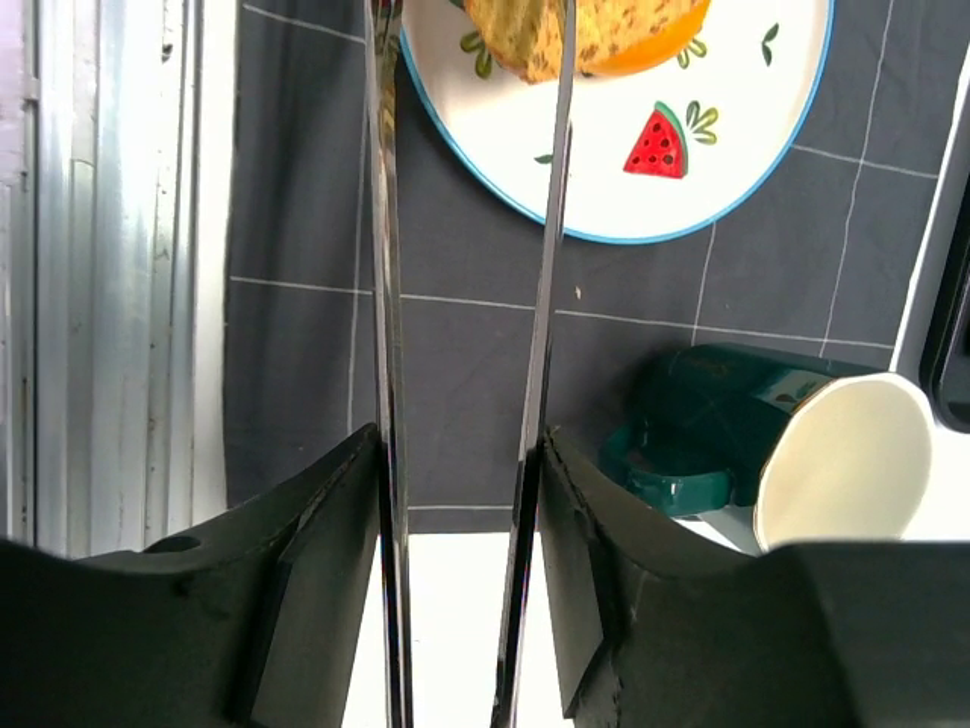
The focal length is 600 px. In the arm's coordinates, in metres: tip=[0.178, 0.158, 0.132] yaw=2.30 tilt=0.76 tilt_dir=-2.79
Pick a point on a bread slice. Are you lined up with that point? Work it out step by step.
Bread slice: at (520, 31)
Going straight down, the gripper lands at: (382, 361)
Gap right in the picture ≈ 0.038 m
Gap up in the picture ≈ 0.119 m
Picture right, in the arm's axes = (cos(yaw), sin(yaw)) = (cos(2.30), sin(2.30)) = (-0.666, 0.746)
Picture up, in the arm's axes = (-sin(yaw), cos(yaw)) = (-0.746, -0.666)
Move = gap right · picture right + gap up · picture up = 0.038 · (-0.666, 0.746) + 0.119 · (-0.746, -0.666) = (-0.114, -0.051) m
New position = tip + move = (0.178, 0.158) + (-0.114, -0.051) = (0.064, 0.107) m
Distance to move = √((-0.114)² + (-0.051)²) = 0.125 m
Lined up (within 0.02 m)? 0.125 ≥ 0.02, so no
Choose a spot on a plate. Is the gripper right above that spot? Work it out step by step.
Plate: at (729, 102)
Going straight down, the gripper lands at: (382, 361)
Gap right in the picture ≈ 0.165 m
Gap up in the picture ≈ 0.119 m
Picture right, in the arm's axes = (cos(yaw), sin(yaw)) = (cos(2.30), sin(2.30)) = (-0.666, 0.746)
Picture up, in the arm's axes = (-sin(yaw), cos(yaw)) = (-0.746, -0.666)
Move = gap right · picture right + gap up · picture up = 0.165 · (-0.666, 0.746) + 0.119 · (-0.746, -0.666) = (-0.199, 0.044) m
New position = tip + move = (0.178, 0.158) + (-0.199, 0.044) = (-0.021, 0.202) m
Distance to move = √((-0.199)² + 0.044²) = 0.204 m
Lined up (within 0.02 m)? 0.204 ≥ 0.02, so no
